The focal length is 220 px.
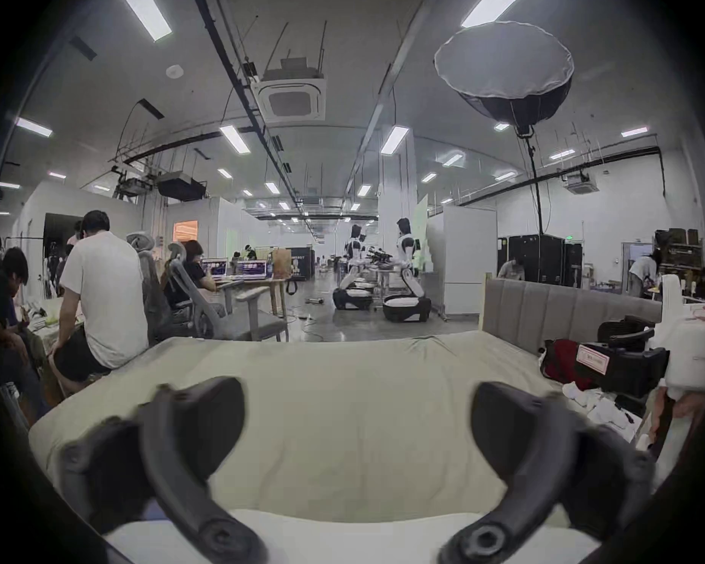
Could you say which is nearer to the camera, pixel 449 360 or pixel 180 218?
pixel 449 360

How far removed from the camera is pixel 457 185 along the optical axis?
6.968m

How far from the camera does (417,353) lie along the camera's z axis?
978mm

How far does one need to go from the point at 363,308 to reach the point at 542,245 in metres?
3.609

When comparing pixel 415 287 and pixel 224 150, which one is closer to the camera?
pixel 415 287

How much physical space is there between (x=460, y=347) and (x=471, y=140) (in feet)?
24.678

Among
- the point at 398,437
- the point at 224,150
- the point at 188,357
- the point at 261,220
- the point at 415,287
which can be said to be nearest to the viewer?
the point at 398,437

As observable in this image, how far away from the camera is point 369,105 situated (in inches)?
171.99

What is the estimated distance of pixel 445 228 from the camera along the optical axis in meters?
3.030

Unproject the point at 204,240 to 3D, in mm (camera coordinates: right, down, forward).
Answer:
(-4758, -1332, 5825)

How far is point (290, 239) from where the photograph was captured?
25.758 feet

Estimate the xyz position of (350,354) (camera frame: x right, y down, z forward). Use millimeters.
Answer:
(-11, 345, 993)

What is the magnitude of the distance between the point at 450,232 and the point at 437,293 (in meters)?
1.022

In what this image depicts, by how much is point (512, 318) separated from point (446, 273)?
2241 millimetres

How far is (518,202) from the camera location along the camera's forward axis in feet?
17.889

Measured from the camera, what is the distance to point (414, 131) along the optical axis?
218.66 inches

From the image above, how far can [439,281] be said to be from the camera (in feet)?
10.893

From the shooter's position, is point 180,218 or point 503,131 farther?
point 180,218

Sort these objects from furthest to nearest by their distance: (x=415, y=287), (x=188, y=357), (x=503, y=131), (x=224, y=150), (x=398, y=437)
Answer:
(x=224, y=150) → (x=503, y=131) → (x=415, y=287) → (x=188, y=357) → (x=398, y=437)

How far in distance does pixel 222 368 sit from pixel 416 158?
7.647 meters

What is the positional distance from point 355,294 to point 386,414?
330.3cm

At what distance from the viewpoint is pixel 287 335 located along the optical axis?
2.473m

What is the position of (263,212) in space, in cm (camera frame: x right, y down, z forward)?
(-351.7, -274.9, 780.5)
